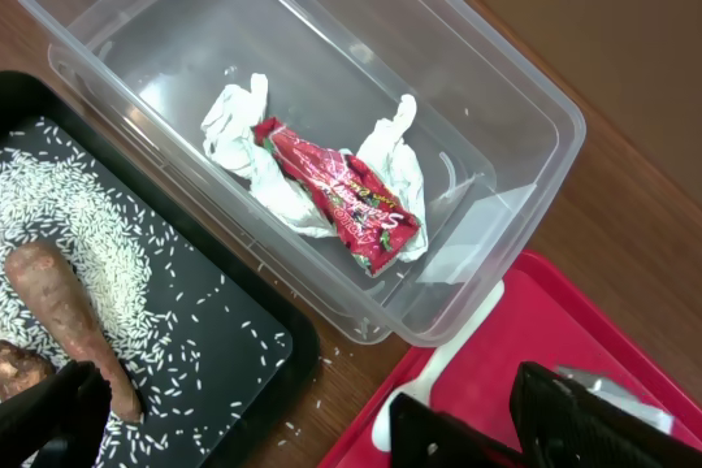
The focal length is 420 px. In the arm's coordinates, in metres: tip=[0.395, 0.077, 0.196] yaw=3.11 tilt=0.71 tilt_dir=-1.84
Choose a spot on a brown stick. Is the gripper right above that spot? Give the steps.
Brown stick: pixel (64, 306)
Spot straight below the gripper: (247, 352)
Offset right in the image ~ -0.112 m
Offset up in the image ~ 0.026 m
Image right, in the arm's axes = (cos(yaw), sin(yaw)) = (cos(3.11), sin(3.11)) = (-1.000, 0.032)
Image up, in the arm's axes = (-sin(yaw), cos(yaw)) = (-0.032, -1.000)
Move = offset right * image right + offset up * image up = -0.112 * (-1.000, 0.032) + 0.026 * (-0.032, -1.000) = (0.111, -0.030) m
New position = tip + move = (0.395, 0.077) + (0.111, -0.030) = (0.506, 0.047) m
Distance to move = sqrt(0.111**2 + (-0.030)**2) = 0.115 m
Lined up (within 0.02 m)? 0.115 >= 0.02, so no
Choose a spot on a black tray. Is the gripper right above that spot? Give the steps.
Black tray: pixel (285, 351)
Spot straight below the gripper: (247, 352)
Offset right in the image ~ 0.026 m
Offset up in the image ~ 0.001 m
Image right, in the arm's axes = (cos(yaw), sin(yaw)) = (cos(3.11), sin(3.11)) = (-1.000, 0.032)
Image up, in the arm's axes = (-sin(yaw), cos(yaw)) = (-0.032, -1.000)
Move = offset right * image right + offset up * image up = 0.026 * (-1.000, 0.032) + 0.001 * (-0.032, -1.000) = (-0.026, 0.000) m
New position = tip + move = (0.395, 0.077) + (-0.026, 0.000) = (0.369, 0.077) m
Distance to move = sqrt((-0.026)**2 + 0.000**2) = 0.026 m
Lined up (within 0.02 m)? 0.026 >= 0.02, so no
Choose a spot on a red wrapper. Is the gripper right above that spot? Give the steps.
Red wrapper: pixel (342, 195)
Spot straight below the gripper: (247, 352)
Offset right in the image ~ 0.060 m
Offset up in the image ~ 0.109 m
Image right, in the arm's axes = (cos(yaw), sin(yaw)) = (cos(3.11), sin(3.11)) = (-1.000, 0.032)
Image up, in the arm's axes = (-sin(yaw), cos(yaw)) = (-0.032, -1.000)
Move = offset right * image right + offset up * image up = 0.060 * (-1.000, 0.032) + 0.109 * (-0.032, -1.000) = (-0.063, -0.107) m
New position = tip + move = (0.395, 0.077) + (-0.063, -0.107) = (0.332, -0.030) m
Distance to move = sqrt((-0.063)**2 + (-0.107)**2) = 0.124 m
Lined up (within 0.02 m)? 0.124 >= 0.02, so no
